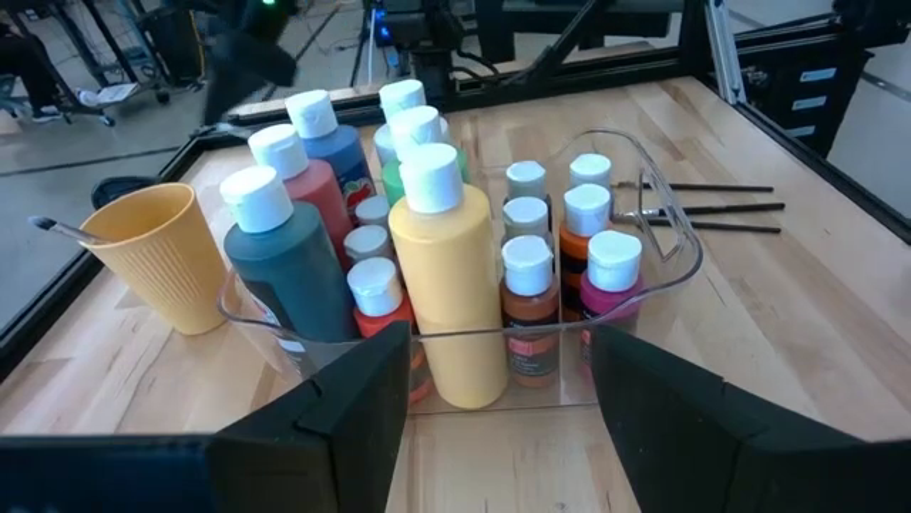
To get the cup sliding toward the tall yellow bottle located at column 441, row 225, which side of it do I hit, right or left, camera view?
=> Left
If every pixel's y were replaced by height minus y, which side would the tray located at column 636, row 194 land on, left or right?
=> Right
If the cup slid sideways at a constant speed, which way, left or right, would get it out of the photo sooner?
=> Left
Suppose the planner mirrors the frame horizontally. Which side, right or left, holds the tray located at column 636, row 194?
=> Left
